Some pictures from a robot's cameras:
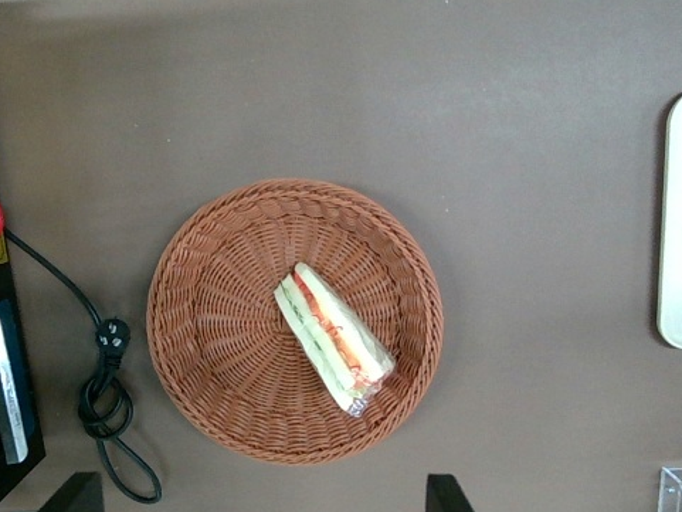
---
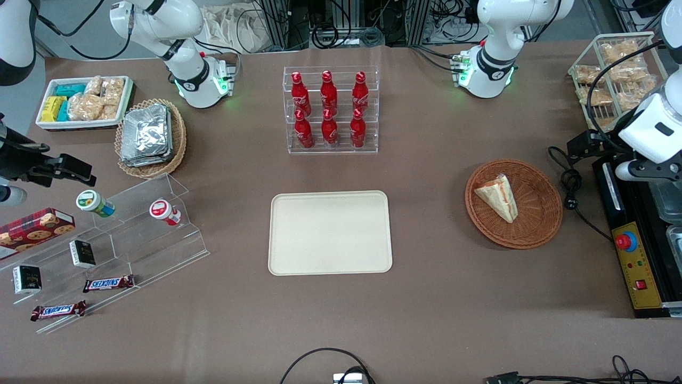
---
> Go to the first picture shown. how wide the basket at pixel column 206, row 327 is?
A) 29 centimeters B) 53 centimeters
A
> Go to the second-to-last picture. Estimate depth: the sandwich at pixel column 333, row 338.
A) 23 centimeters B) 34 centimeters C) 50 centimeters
C
